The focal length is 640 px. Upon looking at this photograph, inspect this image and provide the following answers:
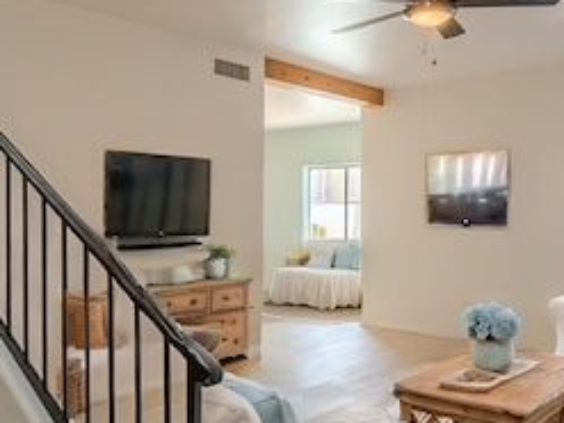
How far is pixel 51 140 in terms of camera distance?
437 centimetres

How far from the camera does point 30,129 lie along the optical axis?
4.26 m

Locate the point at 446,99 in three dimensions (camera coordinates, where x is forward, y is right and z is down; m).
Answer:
(7.14, 1.73, -1.20)

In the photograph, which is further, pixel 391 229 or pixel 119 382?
pixel 391 229

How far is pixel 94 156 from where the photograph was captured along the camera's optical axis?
4.64 m

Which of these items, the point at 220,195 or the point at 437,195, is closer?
the point at 220,195

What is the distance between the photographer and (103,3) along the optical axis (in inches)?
175

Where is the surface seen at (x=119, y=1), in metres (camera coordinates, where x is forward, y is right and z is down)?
(4.40, -1.15, -1.47)

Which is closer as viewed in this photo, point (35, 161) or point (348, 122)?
point (35, 161)

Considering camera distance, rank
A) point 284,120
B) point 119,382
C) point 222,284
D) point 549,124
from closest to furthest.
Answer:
point 119,382 < point 222,284 < point 549,124 < point 284,120

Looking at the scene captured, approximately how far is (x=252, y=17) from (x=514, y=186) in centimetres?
336

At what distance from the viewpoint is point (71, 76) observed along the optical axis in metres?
4.51

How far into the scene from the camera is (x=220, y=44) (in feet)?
18.3

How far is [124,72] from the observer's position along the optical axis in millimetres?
4862

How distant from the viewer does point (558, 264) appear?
6.44 meters

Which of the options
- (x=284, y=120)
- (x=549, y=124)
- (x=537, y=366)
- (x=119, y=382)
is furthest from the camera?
(x=284, y=120)

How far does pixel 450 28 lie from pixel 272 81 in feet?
8.59

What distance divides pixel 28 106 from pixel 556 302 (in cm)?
430

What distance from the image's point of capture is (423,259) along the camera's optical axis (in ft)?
23.8

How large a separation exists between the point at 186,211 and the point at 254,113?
4.08 feet

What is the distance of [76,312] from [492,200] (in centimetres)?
452

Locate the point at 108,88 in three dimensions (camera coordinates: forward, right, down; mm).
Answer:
(4743, -1330, -933)

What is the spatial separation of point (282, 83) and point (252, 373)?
111 inches
